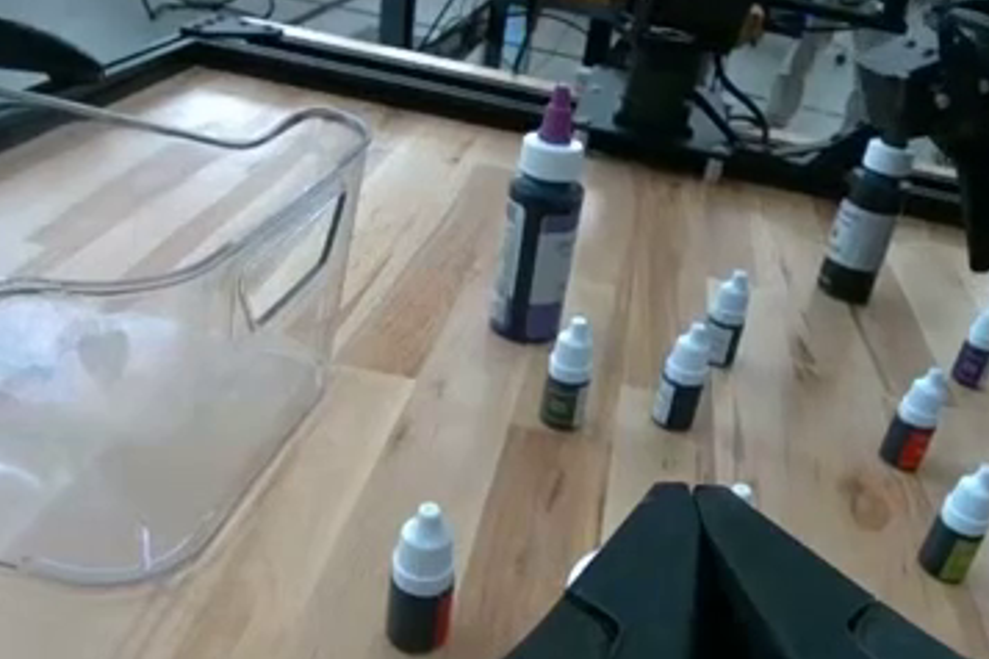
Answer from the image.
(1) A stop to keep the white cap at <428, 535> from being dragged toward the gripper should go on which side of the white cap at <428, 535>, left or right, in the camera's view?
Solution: right
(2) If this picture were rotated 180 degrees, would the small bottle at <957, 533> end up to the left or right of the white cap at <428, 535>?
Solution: left
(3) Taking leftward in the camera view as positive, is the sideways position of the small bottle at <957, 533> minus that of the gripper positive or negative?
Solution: negative
